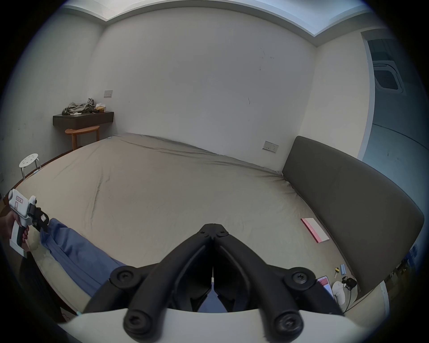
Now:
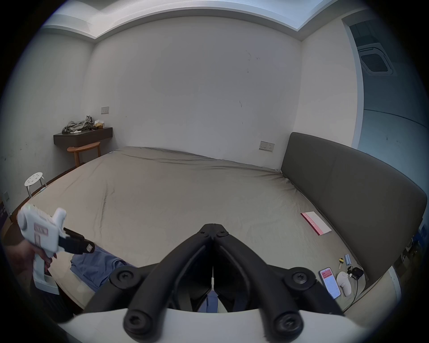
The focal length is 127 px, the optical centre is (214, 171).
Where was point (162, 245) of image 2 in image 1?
[159, 243]
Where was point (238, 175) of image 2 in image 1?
[240, 173]
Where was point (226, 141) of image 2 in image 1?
[230, 137]
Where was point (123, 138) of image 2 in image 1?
[123, 124]
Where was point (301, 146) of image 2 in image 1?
[305, 151]
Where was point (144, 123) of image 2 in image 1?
[147, 110]
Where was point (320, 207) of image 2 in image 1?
[319, 214]
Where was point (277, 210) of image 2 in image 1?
[278, 213]
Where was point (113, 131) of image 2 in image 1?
[114, 116]
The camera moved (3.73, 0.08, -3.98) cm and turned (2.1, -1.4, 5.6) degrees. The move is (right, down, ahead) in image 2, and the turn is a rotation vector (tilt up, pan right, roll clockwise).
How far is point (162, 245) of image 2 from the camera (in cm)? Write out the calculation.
Match in image 1: (159, 243)
Lens distortion: too large to triangulate
Depth by eye ≈ 38.6 cm
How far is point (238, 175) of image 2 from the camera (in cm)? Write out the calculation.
Match in image 1: (240, 173)
Lens distortion: small
Corrected for the turn = (240, 173) rotated by (-2.1, 1.4, -5.6) degrees = (244, 175)
Disparity in x = 244 - 238 = 6 px, too small to triangulate
Depth by eye ≈ 110.3 cm
